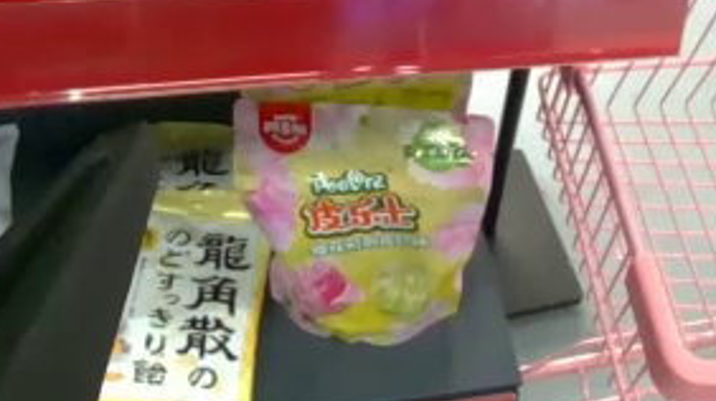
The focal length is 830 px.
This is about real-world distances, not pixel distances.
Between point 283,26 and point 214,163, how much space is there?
1.488ft

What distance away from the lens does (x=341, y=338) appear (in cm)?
65.4

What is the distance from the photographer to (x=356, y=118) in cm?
54.7

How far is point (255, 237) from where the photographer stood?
688 mm

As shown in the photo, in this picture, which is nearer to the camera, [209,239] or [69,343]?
[69,343]

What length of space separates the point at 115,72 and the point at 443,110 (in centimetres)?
29.4

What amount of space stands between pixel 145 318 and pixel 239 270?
0.079 m

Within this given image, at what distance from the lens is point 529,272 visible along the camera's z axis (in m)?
1.239

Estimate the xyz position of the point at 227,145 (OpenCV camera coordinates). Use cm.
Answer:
(-11.3, -4.7, 74.5)

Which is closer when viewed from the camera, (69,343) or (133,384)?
(69,343)

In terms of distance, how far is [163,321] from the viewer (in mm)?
640

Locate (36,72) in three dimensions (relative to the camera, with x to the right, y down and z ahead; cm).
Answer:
(-10.7, -4.3, 28.9)

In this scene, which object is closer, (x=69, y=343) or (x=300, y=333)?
(x=69, y=343)

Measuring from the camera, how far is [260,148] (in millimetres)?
558

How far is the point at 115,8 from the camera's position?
281 millimetres

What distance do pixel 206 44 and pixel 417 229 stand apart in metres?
0.305

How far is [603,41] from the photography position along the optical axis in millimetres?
309

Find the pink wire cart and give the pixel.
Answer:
(694,374)
